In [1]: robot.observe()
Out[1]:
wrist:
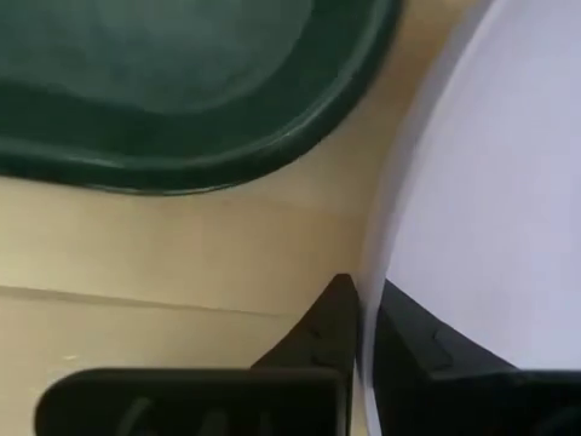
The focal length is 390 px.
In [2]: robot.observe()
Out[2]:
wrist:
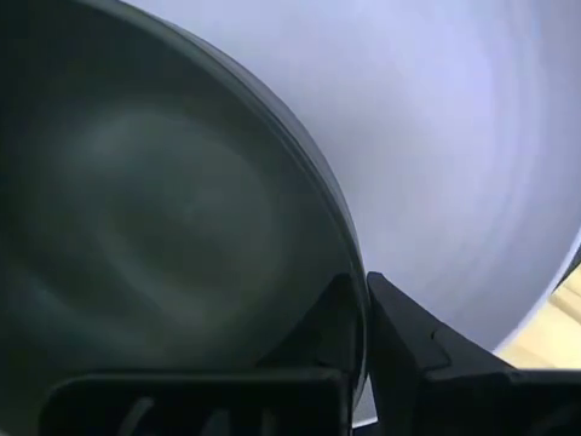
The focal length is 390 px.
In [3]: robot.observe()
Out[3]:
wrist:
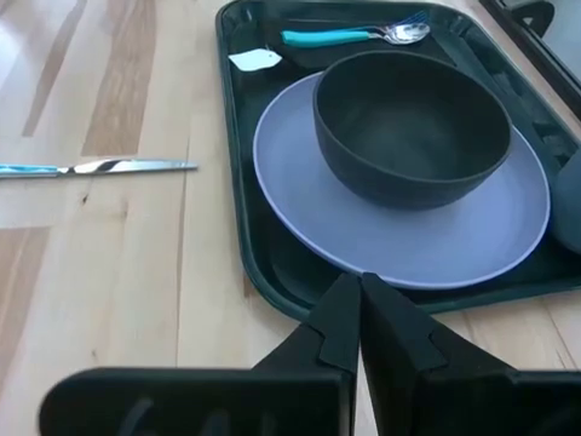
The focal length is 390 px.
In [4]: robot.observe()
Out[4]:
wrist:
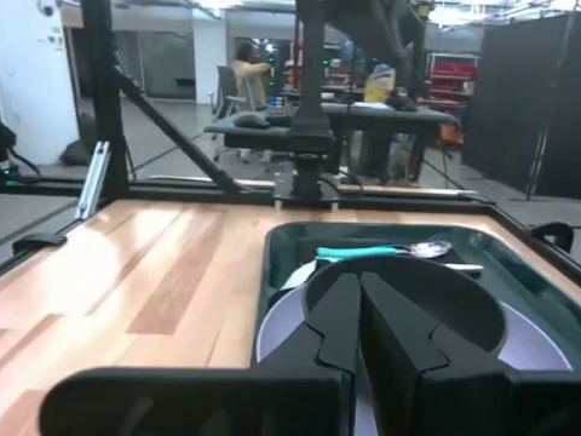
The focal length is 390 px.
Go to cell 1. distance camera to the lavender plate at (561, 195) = 14.1 centimeters
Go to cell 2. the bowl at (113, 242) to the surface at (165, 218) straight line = 2.3 centimeters
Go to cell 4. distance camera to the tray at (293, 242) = 57.7 centimeters
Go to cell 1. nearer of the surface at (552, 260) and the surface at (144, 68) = the surface at (144, 68)
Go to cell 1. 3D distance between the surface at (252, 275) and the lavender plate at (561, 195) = 11.9 centimeters
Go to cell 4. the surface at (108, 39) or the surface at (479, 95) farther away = the surface at (479, 95)
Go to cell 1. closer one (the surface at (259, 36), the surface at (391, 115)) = the surface at (259, 36)
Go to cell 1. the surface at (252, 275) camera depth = 14.5 centimeters
